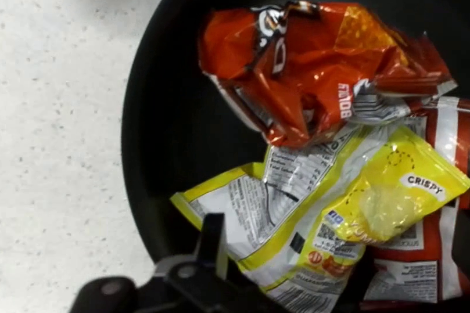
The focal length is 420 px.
How much jaw opening does the crumpled red bag at pixel (315, 63) require?
Answer: Around 6.4cm
Which is farther away in this picture, the crumpled red bag at pixel (315, 63) or the yellow bag at pixel (350, 208)?
Answer: The yellow bag
Please tell me how long the crumpled red bag at pixel (315, 63) is.
Answer: Around 11.9cm
